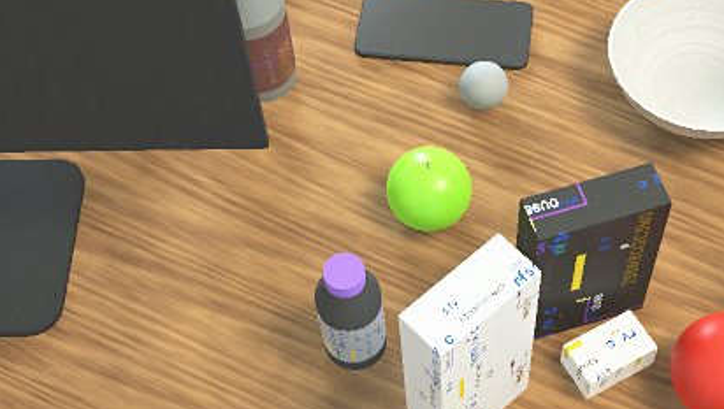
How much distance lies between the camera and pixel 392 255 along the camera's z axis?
100.0 centimetres

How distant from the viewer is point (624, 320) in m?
0.921

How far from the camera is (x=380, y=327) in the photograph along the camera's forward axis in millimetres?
914

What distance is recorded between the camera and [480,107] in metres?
1.054

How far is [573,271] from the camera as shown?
867 millimetres

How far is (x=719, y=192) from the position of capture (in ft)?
3.317

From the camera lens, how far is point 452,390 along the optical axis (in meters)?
0.804

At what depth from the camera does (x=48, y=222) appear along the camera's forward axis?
102.9 centimetres
